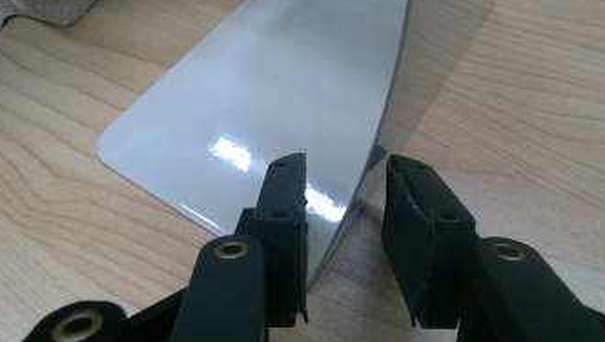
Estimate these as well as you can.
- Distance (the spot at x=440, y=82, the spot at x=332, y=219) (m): 0.062
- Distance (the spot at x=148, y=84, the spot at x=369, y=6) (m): 0.091
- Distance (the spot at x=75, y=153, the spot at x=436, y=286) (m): 0.118
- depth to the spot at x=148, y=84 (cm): 14.5
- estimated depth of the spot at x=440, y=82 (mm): 133
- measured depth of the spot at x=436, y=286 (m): 0.072
